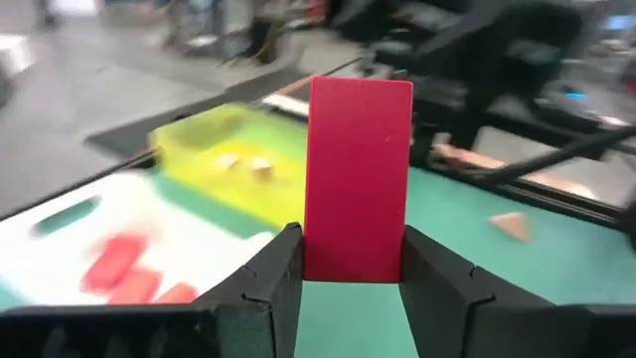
estimated width of the red block at pixel (361,108): 29 mm
measured depth of the red block at pixel (361,108): 94 mm
the red block at pixel (361,108) long side: 60 mm
